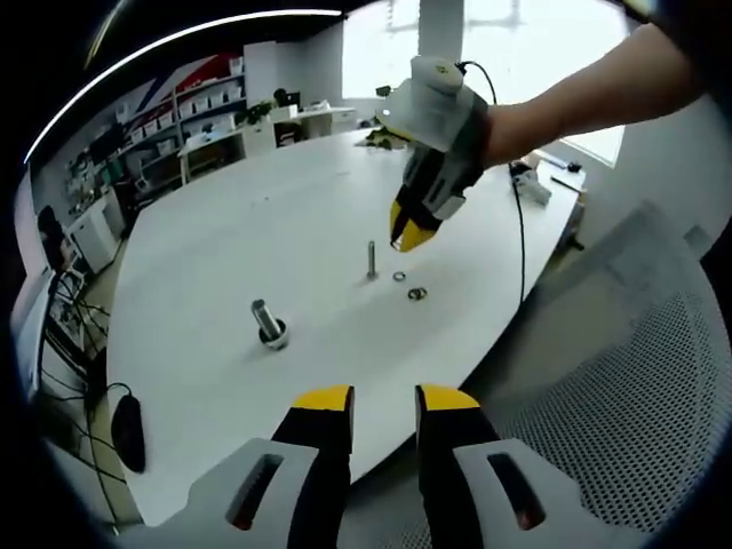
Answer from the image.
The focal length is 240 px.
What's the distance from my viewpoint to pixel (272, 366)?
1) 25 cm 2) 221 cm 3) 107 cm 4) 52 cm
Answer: 1
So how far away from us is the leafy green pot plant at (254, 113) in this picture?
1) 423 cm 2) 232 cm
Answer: 2
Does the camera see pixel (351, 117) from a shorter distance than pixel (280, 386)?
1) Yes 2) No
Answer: 2
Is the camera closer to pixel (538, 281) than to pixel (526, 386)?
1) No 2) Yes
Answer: 1
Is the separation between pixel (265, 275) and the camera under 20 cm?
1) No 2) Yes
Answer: 1
